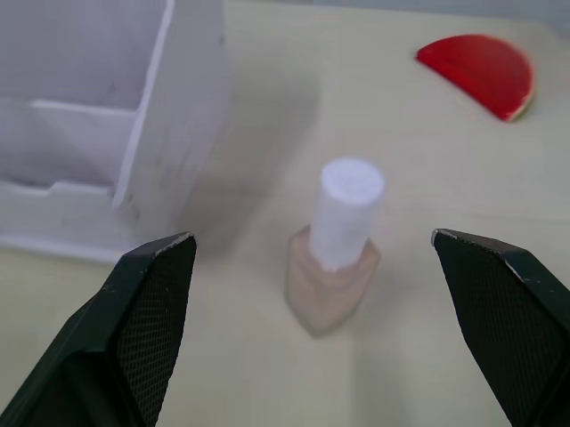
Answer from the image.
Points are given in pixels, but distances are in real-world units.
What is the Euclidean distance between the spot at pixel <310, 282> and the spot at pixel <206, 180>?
140 millimetres
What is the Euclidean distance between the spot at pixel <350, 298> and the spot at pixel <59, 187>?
154 millimetres
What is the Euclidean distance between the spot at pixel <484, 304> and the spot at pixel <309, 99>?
295 millimetres
